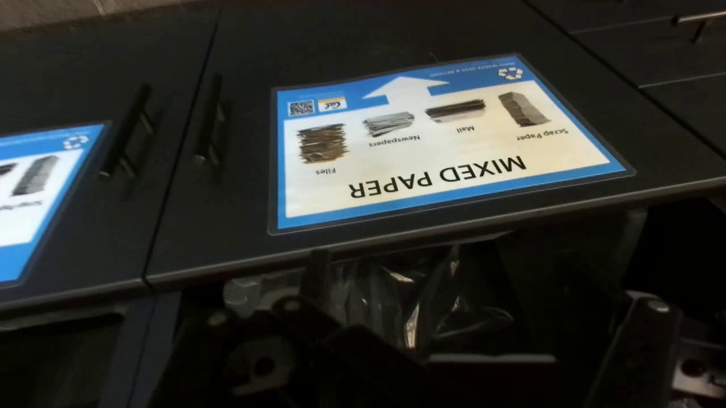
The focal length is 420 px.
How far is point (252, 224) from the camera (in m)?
0.328
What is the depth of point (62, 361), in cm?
29.9
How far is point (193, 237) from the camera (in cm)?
32.3
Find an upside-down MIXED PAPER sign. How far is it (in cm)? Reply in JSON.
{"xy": [442, 152], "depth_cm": 36.9}
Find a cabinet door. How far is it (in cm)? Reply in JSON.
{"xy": [397, 62], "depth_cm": 50.1}
